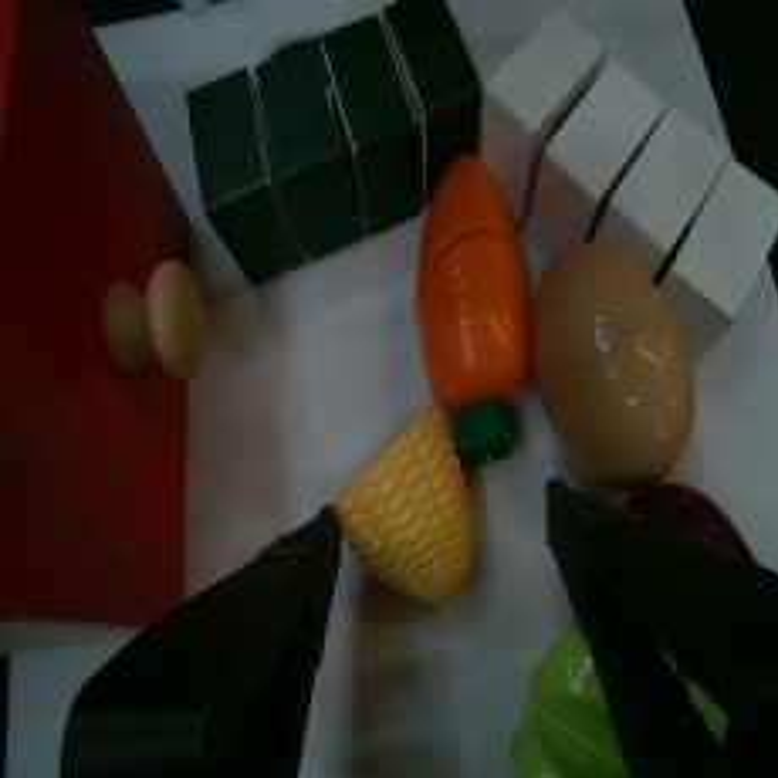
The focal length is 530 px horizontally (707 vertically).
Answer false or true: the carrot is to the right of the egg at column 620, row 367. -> false
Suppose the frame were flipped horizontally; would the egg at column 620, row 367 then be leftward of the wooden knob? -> yes
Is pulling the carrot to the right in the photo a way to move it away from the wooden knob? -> yes
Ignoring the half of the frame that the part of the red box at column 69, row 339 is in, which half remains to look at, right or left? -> right
